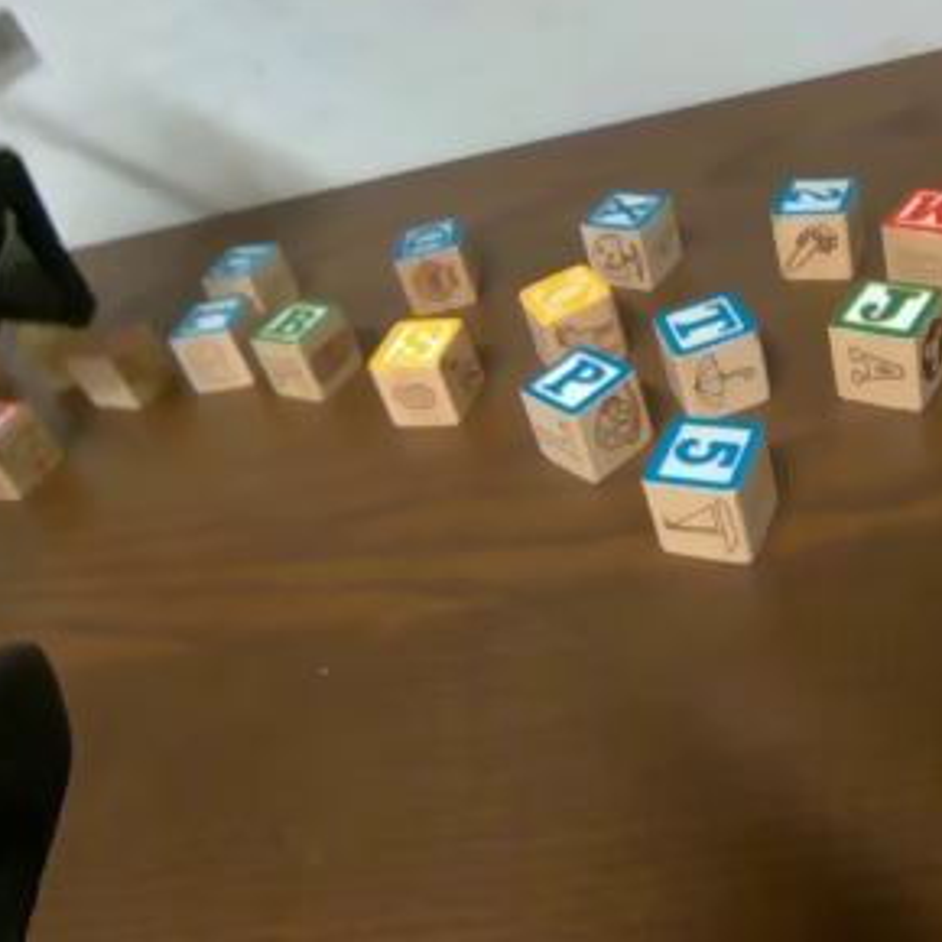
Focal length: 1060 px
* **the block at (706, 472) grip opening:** 0.039 m.
